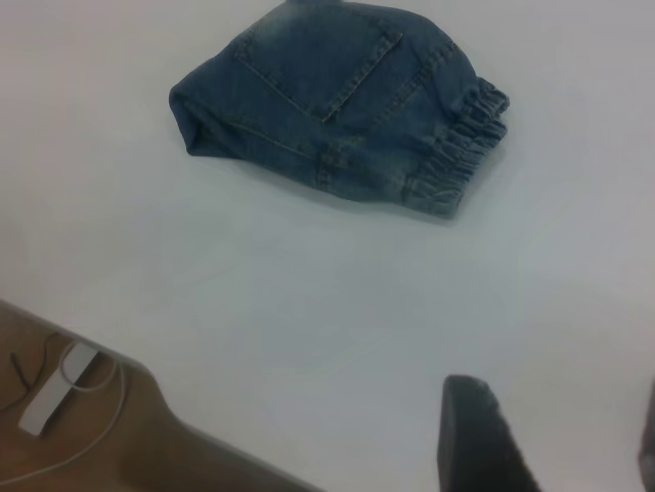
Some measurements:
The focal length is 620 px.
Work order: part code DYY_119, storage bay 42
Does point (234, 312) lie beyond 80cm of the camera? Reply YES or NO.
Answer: NO
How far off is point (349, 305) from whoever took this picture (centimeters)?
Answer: 47.4
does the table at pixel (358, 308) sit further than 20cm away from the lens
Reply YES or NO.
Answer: YES
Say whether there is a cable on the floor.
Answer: yes, there is
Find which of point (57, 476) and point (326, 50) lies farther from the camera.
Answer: point (57, 476)
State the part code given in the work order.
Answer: DYY_119
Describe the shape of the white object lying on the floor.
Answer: It is a long, narrow rectangular bar.
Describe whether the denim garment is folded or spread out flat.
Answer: folded up
